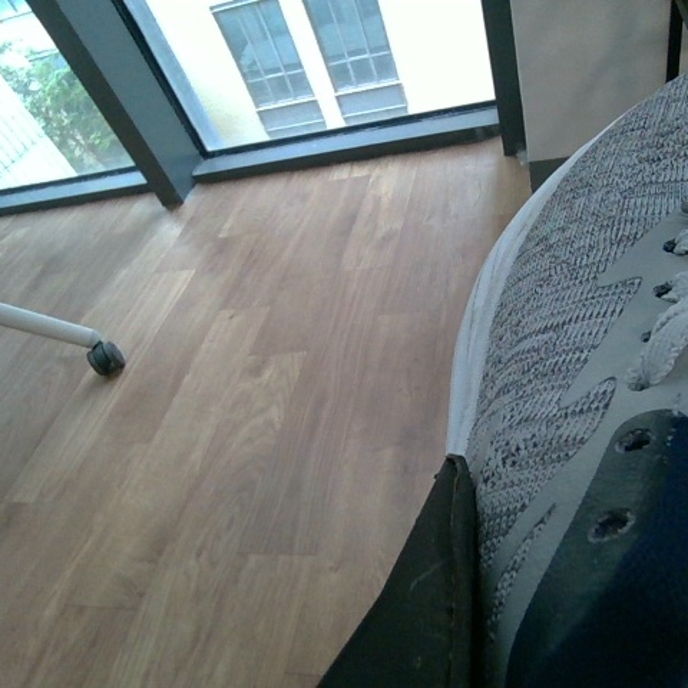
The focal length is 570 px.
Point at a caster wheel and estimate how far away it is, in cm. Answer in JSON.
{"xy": [106, 359], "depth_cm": 101.8}
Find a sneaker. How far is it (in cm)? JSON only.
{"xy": [635, 569], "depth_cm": 5.9}
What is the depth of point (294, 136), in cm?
151.1
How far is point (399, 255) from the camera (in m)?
1.047
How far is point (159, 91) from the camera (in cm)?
139.7
